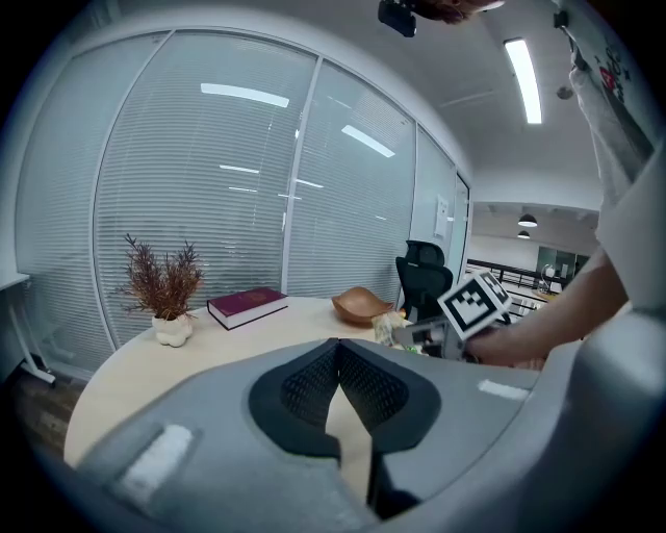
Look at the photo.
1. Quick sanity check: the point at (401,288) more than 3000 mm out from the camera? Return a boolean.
False
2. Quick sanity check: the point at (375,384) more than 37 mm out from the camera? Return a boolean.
True
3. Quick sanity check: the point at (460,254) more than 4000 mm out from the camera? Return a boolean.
False
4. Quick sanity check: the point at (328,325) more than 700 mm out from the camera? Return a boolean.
False
